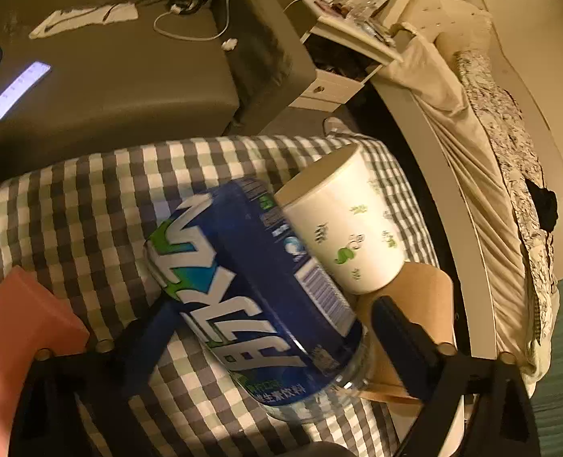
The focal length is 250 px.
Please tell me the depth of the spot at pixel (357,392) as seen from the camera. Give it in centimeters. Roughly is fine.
9 centimeters

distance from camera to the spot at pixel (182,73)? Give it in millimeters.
411 millimeters

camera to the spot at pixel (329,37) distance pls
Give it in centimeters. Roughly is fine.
61 centimeters

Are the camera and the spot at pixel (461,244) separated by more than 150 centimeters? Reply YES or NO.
NO

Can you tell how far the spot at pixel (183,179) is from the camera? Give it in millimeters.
148 millimeters

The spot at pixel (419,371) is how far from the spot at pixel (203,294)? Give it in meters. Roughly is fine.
0.08 meters

